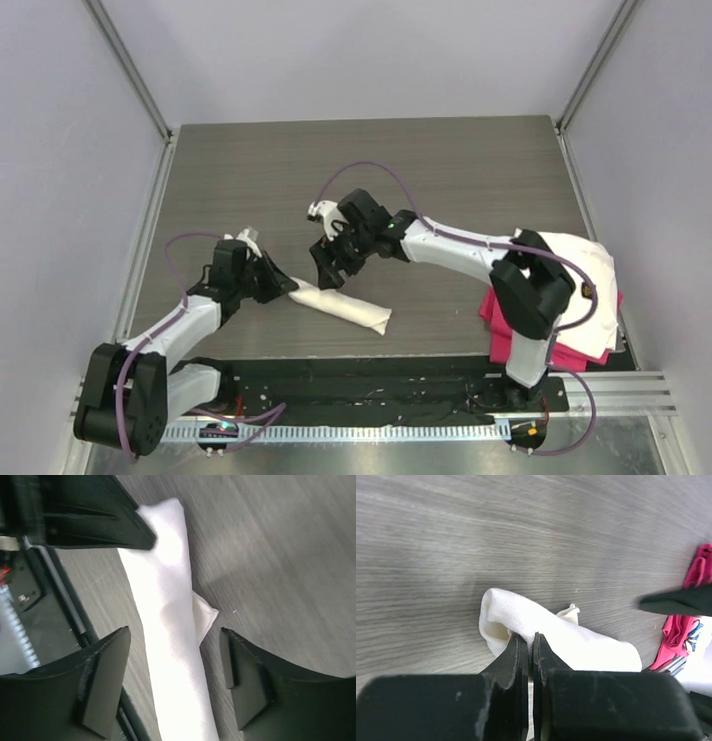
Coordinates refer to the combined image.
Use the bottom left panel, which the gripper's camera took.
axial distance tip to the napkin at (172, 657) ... 1.1 centimetres
